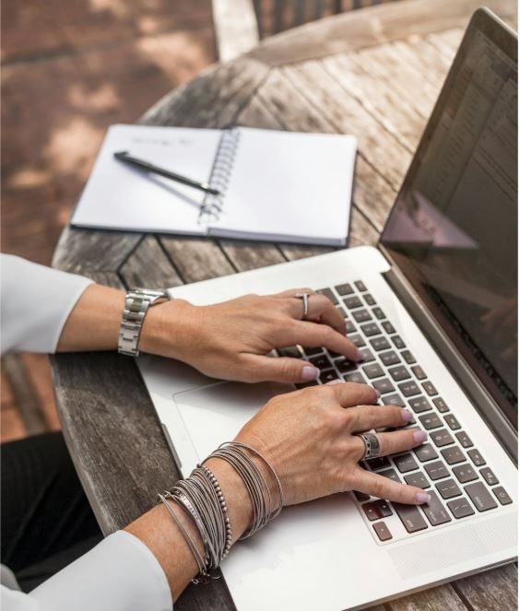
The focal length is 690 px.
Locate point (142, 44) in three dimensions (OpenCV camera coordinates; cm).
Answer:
(-49, -109, 290)

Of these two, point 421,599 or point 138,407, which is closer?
point 421,599

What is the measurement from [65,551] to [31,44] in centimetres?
242

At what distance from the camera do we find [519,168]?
2.60ft

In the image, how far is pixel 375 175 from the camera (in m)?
1.18

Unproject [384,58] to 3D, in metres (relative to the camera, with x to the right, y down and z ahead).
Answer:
(0.25, -0.49, 1.39)

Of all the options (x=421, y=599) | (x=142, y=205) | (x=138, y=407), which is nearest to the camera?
(x=421, y=599)

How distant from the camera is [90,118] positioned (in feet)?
8.55

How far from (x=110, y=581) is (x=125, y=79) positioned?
2.39m

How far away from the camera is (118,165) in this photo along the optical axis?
45.8 inches

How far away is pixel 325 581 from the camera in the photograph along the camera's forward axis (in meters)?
0.71

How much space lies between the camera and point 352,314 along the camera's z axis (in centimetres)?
96

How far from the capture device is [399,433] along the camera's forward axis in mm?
799

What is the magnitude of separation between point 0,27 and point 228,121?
83.9 inches

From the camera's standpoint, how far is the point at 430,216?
3.10 feet

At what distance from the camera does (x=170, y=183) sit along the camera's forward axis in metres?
1.14

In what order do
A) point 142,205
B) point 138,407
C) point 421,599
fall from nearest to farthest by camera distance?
point 421,599, point 138,407, point 142,205

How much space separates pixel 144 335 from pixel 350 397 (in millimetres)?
282

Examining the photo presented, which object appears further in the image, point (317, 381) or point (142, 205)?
point (142, 205)

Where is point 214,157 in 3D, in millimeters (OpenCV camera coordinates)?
(-78, -253, 1180)

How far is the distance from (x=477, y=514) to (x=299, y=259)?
452 mm

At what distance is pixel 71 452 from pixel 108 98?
6.93ft

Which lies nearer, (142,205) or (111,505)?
(111,505)
